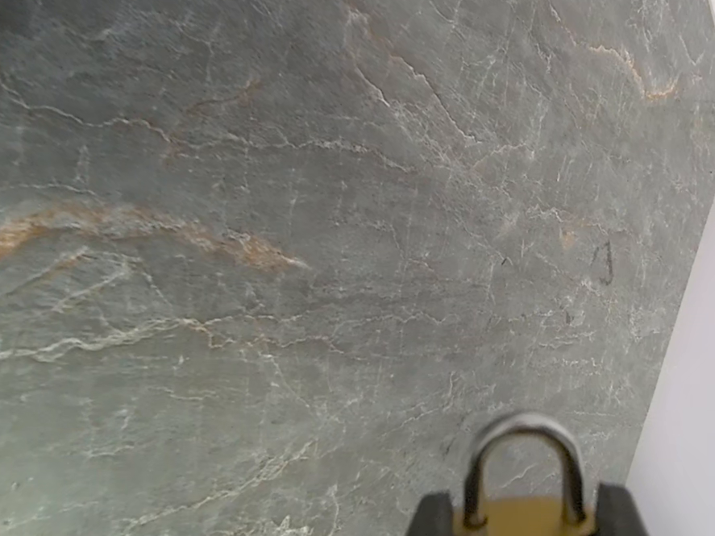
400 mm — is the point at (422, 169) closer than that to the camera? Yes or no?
Yes.
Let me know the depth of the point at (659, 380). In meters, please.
0.597 m.
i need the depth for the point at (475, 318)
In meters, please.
0.335 m.
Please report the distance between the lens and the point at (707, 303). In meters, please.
0.586 m.
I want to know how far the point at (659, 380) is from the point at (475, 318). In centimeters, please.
40.0 cm.
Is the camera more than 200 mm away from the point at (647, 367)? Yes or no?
Yes.
